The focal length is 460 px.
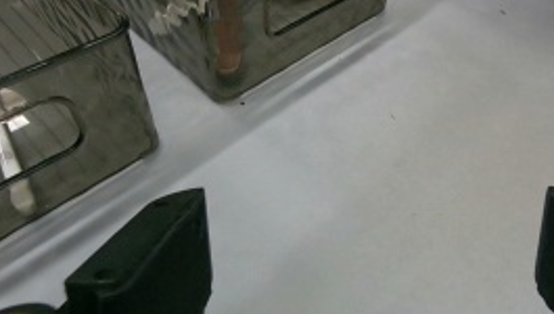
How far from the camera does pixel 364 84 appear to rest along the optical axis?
0.924 ft

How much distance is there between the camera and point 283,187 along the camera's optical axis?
0.236 m

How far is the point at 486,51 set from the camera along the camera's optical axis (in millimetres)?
303

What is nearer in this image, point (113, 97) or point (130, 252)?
point (130, 252)

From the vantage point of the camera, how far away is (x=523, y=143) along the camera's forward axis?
254 millimetres

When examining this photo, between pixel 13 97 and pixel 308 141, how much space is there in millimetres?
136

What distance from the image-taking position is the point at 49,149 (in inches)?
9.70

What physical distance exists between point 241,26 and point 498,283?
0.179 meters

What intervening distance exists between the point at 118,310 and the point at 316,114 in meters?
0.211

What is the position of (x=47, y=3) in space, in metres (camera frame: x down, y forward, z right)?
(-0.085, 0.275, -0.125)

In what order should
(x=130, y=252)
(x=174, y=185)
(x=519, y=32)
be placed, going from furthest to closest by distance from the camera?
(x=519, y=32)
(x=174, y=185)
(x=130, y=252)

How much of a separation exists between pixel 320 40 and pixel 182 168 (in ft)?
0.394

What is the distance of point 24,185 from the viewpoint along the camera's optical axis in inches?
8.04

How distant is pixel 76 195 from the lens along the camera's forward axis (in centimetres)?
22.9

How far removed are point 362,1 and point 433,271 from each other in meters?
0.182

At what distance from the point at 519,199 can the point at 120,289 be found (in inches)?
8.85

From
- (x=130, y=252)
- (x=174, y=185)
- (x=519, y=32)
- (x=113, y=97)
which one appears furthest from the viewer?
(x=519, y=32)

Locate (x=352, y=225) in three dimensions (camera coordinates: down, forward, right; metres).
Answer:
(0.034, 0.222, 0.038)

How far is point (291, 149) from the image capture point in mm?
251

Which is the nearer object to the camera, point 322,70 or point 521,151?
point 521,151

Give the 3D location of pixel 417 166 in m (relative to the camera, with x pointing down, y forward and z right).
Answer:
(0.005, 0.244, 0.078)

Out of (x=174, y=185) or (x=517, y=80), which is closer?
(x=174, y=185)

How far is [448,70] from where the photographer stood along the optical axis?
291 mm
